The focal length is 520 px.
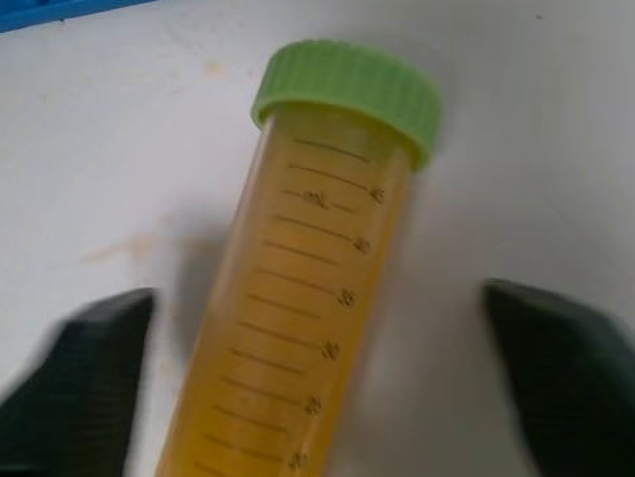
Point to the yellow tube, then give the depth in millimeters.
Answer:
(292, 373), 92 millimeters

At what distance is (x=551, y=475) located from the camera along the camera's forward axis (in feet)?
0.267

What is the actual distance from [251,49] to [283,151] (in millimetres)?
45

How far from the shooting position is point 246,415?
9.1 centimetres

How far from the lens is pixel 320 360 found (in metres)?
0.094

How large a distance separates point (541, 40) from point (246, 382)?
9.8cm

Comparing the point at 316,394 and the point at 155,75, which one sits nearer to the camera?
the point at 316,394

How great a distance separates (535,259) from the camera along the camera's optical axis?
0.356 ft

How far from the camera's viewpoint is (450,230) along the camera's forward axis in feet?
0.368

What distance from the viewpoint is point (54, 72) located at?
136 mm

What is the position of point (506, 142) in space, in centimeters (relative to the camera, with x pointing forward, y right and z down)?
(11.5, 4.0, -2.1)

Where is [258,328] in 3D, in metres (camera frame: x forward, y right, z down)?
(0.093, -0.011, 0.016)

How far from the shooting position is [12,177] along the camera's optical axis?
132mm

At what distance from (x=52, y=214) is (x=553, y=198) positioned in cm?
11.7

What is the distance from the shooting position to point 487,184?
0.372 feet

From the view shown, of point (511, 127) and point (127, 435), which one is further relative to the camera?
point (511, 127)

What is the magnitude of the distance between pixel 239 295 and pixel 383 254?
0.029 m
